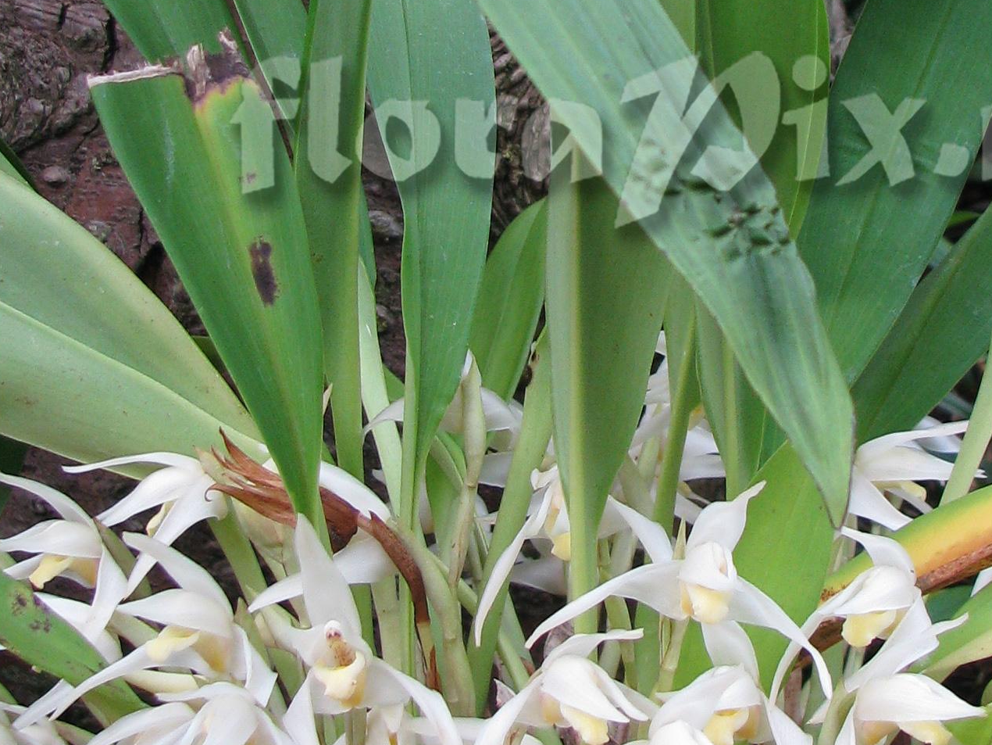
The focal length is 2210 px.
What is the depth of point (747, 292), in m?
0.38
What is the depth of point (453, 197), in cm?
52.3
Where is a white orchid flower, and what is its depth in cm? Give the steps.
Location: (694, 581)
Edges: (546, 619), (793, 619)
Size in pixels = 793 − 546 = 247 px
Real size ≈ 4.8 cm
Distance = focal length × real size / size in pixels = 2210 × 4.8 / 247 = 42.9 cm
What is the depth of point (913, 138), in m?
0.52
